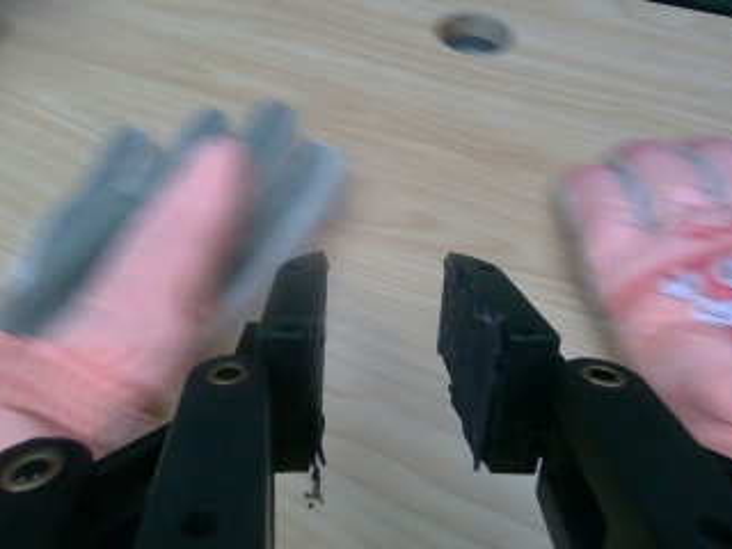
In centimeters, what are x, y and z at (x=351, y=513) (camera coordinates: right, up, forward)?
(-0.5, -8.3, 17.1)

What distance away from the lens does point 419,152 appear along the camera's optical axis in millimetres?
270

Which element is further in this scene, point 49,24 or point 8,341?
point 49,24

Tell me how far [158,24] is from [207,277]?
245 millimetres

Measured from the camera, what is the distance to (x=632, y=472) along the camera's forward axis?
0.179 ft

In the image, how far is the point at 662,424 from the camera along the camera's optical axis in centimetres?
6.2

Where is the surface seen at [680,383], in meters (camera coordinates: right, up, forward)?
(0.103, -0.036, 0.169)

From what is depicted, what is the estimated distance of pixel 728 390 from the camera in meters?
0.154

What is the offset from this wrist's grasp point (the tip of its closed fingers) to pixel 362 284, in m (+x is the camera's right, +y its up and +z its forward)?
(-0.004, 0.002, 0.109)

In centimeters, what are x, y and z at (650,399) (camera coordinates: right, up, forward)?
(3.7, -1.6, 6.8)

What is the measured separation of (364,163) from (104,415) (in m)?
0.173

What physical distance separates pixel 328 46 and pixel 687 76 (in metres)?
0.222

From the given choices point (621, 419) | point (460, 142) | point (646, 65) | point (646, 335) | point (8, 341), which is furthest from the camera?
point (646, 65)

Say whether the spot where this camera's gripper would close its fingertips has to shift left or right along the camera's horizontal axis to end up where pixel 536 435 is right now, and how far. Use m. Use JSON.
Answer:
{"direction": "right", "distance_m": 0.025}

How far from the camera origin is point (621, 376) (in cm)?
7.2

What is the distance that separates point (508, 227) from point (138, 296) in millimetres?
168

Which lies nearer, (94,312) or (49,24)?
(94,312)

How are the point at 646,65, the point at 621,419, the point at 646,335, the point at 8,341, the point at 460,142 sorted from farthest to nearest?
the point at 646,65, the point at 460,142, the point at 646,335, the point at 8,341, the point at 621,419

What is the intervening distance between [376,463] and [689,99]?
0.280m

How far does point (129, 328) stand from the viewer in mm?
161

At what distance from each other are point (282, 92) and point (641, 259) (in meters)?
0.210

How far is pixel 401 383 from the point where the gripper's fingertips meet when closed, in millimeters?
94

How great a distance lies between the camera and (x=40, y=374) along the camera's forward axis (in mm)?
153

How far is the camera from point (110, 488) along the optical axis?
0.060m

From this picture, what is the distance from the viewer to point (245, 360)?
0.073 metres

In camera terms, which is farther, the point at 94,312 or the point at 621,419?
the point at 94,312

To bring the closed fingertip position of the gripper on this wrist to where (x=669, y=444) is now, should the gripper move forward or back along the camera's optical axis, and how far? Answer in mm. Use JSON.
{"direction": "back", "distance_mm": 54}
